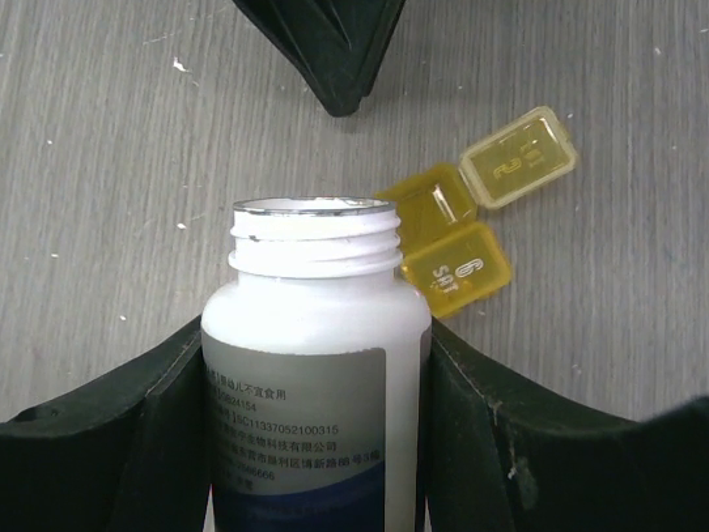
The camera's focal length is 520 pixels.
Question: Along the viewing direction, how far away is the point at (598,209), in centimetres? No need to be exact. Reply in plain English.
Answer: The point at (598,209) sits about 24cm away.

Question: Looking at this photo, what's the depth of the point at (16,313), in centimetres? No need to be exact. Reply in plain English.
Answer: It's about 23cm away.

Question: depth from camera for the point at (77,49)
Give it in centimetres. No need to be exact. Reply in plain English.
Answer: 24cm from the camera.

Question: Is the point at (258,276) further back in the scene than the point at (160,1)?
Answer: no

